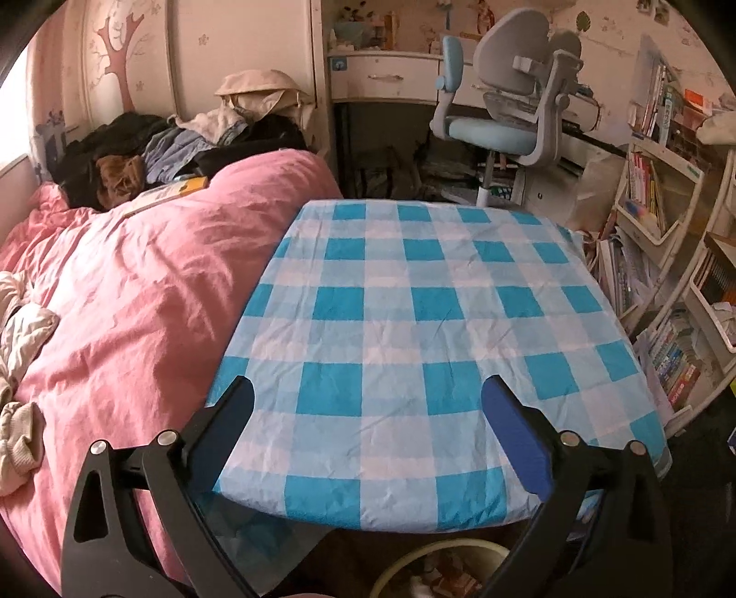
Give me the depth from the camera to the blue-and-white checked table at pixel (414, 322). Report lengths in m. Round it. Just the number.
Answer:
0.29
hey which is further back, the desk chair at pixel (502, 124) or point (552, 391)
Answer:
desk chair at pixel (502, 124)
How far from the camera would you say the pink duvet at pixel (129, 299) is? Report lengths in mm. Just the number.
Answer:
252
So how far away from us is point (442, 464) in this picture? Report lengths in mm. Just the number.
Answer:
183
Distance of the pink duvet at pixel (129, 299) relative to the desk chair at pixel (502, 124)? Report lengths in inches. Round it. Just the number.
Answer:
36
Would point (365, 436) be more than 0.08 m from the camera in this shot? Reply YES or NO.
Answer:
YES
